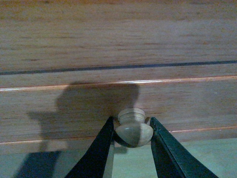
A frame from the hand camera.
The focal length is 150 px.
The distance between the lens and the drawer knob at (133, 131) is 8.3cm.
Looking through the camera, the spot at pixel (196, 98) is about 9.1cm away.
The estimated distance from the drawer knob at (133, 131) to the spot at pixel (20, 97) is 6.3cm.
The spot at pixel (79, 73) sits 7.0cm from the camera.
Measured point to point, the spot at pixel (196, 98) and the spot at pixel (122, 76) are 5.1cm apart.
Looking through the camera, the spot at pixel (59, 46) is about 6.0cm away.
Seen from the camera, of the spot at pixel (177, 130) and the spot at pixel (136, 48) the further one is the spot at pixel (177, 130).
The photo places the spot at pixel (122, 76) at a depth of 7.4cm.
